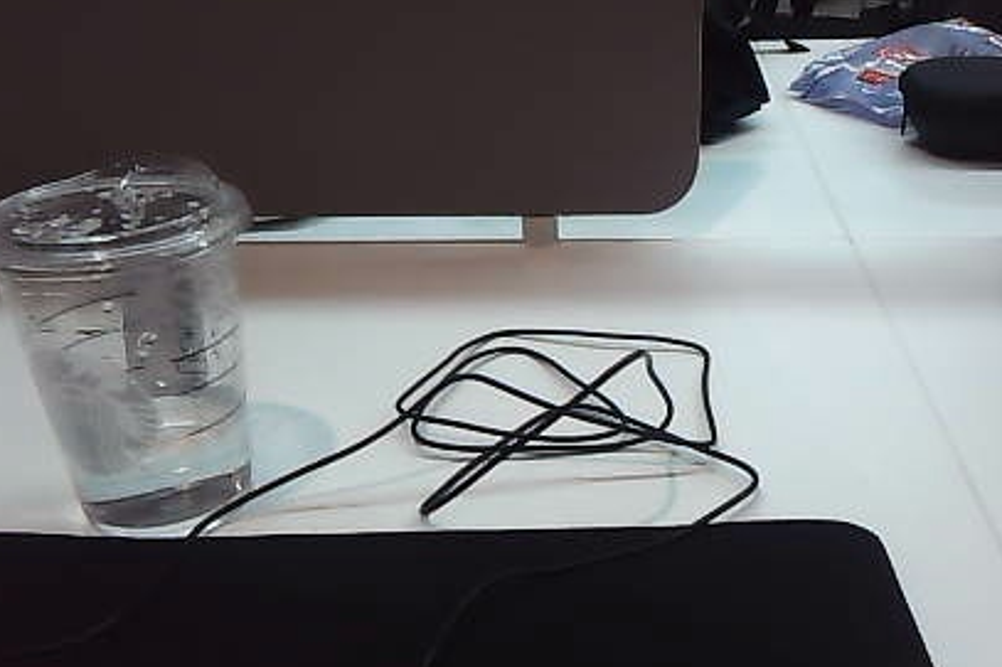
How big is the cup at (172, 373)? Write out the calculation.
Physical span ≈ 13.4 cm
Endpoints: (83, 175), (228, 495)
Span in the image = √((228 - 83)² + (495 - 175)²) = 351 px
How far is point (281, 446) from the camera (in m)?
0.49
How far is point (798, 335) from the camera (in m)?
0.60
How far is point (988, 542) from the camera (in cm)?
42.1
